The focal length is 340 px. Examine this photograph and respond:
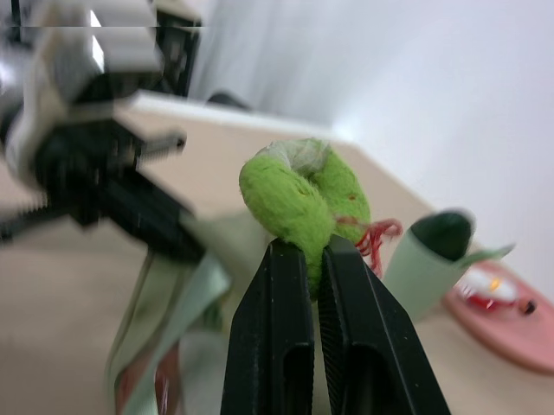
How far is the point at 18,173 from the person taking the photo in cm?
17.7

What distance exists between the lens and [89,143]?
174 mm

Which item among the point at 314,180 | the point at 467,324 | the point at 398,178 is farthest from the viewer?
the point at 398,178

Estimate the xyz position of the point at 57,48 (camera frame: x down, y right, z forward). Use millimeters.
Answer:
(-69, -93, 146)

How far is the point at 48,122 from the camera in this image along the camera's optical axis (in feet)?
0.545

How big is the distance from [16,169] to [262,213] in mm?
158

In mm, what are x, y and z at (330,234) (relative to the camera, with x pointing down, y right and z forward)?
(7, 15, 88)

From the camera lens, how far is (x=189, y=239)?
0.173 m

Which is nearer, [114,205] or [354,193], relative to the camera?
[354,193]

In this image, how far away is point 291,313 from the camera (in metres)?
0.064

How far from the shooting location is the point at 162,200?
188mm

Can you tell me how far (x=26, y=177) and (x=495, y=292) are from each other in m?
0.528

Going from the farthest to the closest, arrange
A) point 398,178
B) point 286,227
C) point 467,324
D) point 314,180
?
point 398,178 → point 467,324 → point 314,180 → point 286,227

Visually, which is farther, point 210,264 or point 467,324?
point 467,324

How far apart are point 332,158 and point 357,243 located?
35mm

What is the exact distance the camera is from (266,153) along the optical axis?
0.342 ft

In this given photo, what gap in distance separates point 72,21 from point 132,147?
6.6 centimetres

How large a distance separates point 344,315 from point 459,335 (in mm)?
419

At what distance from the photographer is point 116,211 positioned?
0.582 ft

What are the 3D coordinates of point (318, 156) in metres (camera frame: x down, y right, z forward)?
(-0.018, 0.016, 0.121)

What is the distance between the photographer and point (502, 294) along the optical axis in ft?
1.493

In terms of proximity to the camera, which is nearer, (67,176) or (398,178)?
(67,176)

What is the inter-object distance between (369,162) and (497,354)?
537 millimetres
